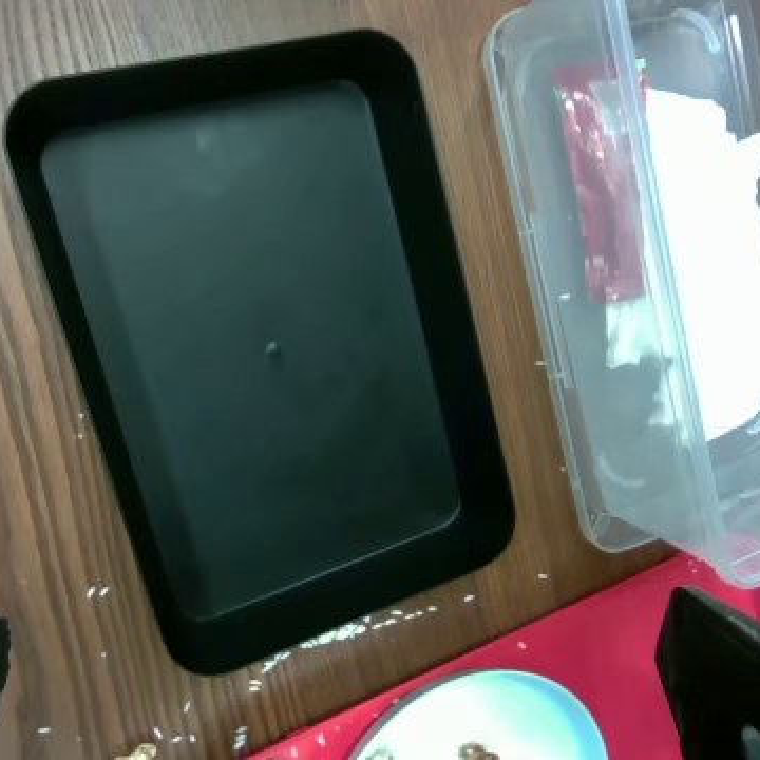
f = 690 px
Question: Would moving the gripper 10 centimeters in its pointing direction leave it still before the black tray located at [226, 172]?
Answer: yes

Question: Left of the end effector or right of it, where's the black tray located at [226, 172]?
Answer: left

